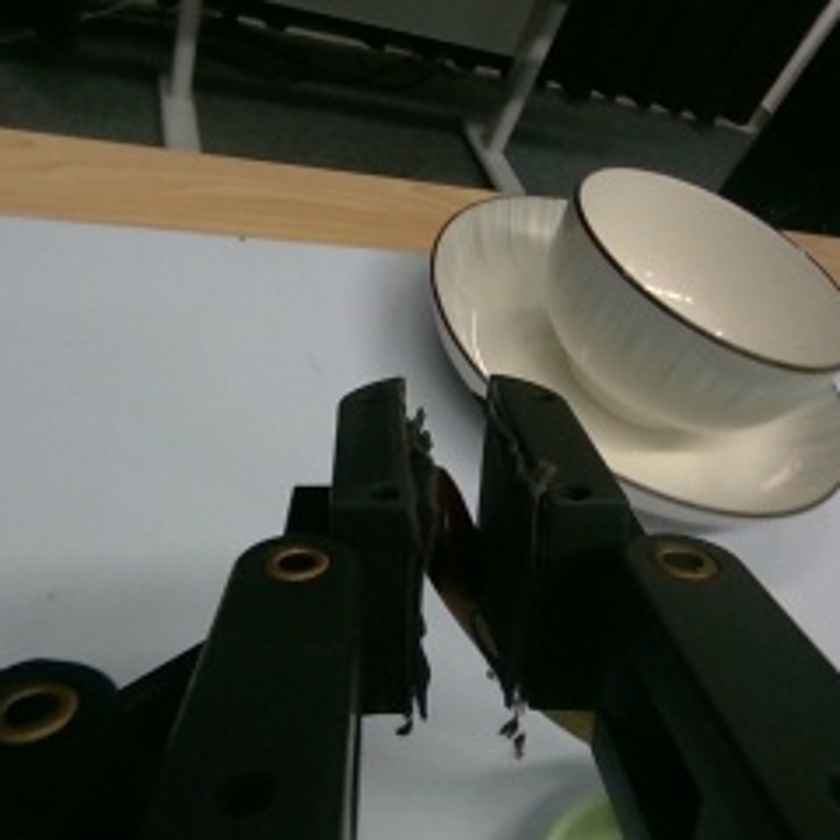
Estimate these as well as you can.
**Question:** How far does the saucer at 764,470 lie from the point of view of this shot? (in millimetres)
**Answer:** It's 292 millimetres away.

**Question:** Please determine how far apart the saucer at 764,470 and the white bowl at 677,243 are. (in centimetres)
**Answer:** I'd say 9.9 centimetres.

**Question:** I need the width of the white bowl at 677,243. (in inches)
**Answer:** Close to 3.9 inches.

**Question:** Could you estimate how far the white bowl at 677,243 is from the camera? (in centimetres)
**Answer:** It's about 31.5 centimetres away.

